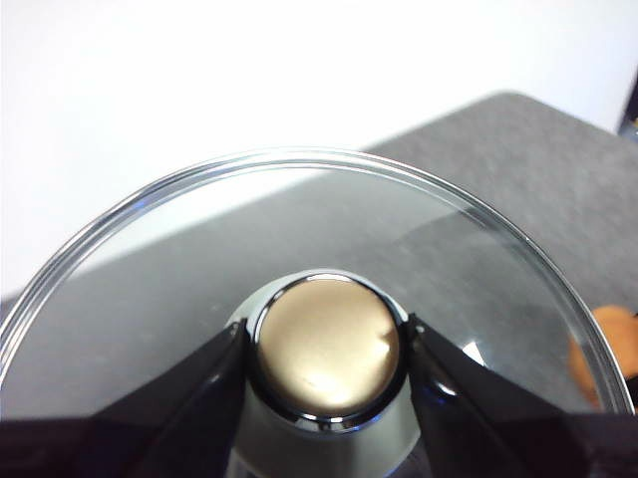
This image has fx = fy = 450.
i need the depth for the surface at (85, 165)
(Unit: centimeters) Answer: 65.1 cm
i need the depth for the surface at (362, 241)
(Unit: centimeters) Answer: 74.7 cm
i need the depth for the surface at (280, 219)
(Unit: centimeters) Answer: 79.9 cm
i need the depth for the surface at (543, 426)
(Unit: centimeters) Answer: 6.1 cm
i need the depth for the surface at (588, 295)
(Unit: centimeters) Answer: 64.1 cm
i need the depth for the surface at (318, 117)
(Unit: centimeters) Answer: 82.5 cm
